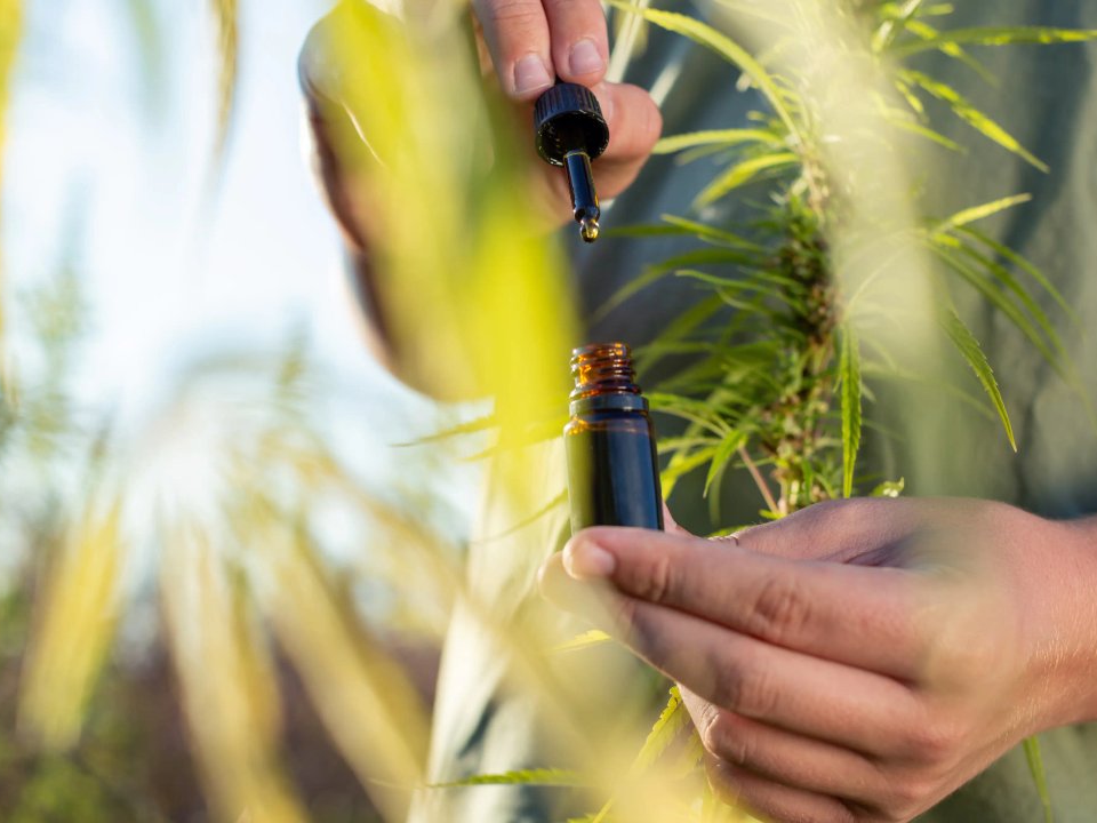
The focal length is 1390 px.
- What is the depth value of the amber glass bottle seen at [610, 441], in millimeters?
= 334
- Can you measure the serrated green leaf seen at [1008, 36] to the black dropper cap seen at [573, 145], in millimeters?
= 129
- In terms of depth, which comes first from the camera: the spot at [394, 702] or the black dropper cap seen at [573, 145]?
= spot at [394, 702]
